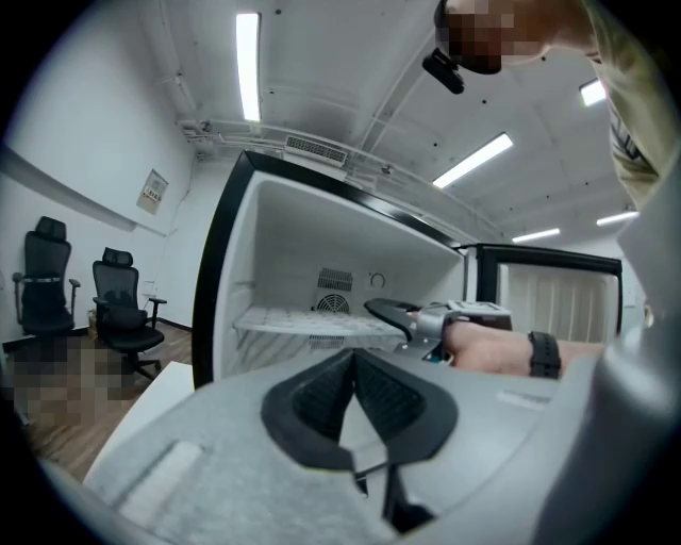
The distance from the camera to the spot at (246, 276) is 19 cm.
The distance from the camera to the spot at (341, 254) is 38 cm.
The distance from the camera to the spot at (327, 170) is 219 cm.
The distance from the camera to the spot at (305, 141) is 179 cm.
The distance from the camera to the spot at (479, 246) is 26 cm.
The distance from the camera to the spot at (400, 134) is 190 cm.
